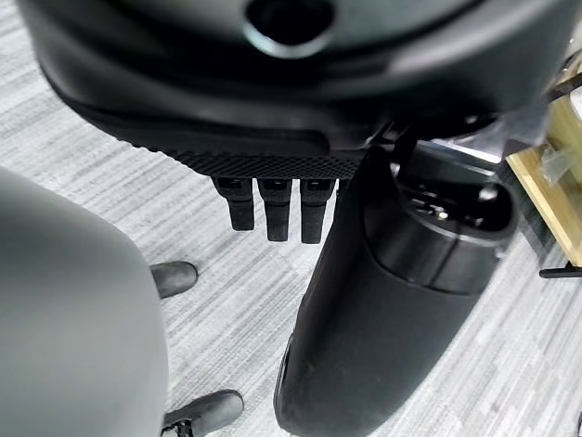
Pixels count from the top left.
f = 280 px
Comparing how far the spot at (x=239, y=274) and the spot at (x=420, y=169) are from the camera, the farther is the spot at (x=239, y=274).
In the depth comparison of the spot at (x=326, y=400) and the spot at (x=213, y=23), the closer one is the spot at (x=213, y=23).
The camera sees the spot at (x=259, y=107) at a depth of fifty-three millimetres.
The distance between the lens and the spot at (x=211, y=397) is five hundred thirty-two millimetres.
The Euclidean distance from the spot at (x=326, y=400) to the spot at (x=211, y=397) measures five hundred sixty-eight millimetres.
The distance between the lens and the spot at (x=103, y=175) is five hundred forty-nine millimetres.
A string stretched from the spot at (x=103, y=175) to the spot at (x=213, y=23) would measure six hundred twelve millimetres.
